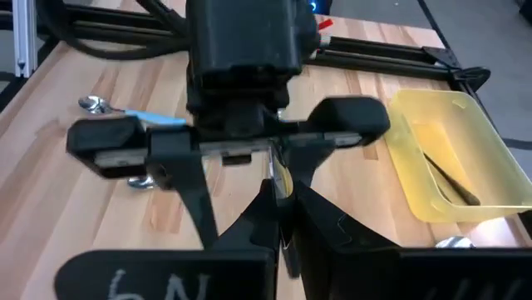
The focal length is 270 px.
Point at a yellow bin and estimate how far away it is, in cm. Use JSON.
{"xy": [440, 123], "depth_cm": 44.7}
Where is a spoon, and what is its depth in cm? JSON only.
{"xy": [91, 102], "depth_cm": 38.5}
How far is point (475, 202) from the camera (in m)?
0.367
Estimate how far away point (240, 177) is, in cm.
35.5
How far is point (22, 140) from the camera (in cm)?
34.9
